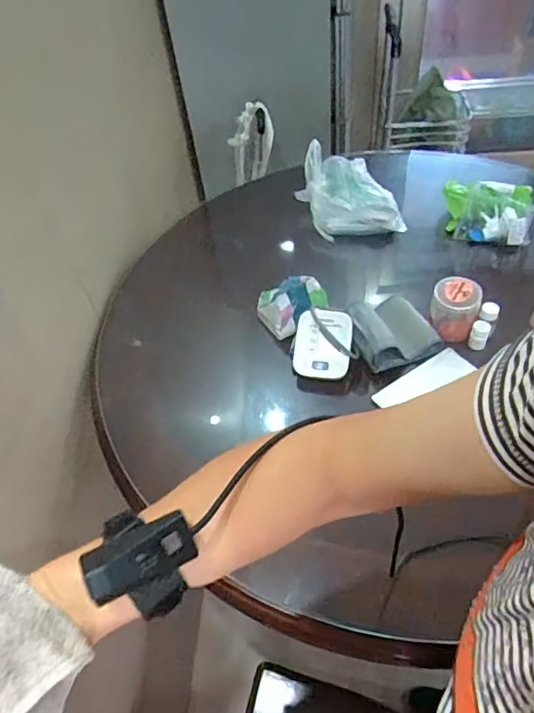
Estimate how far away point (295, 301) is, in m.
0.980
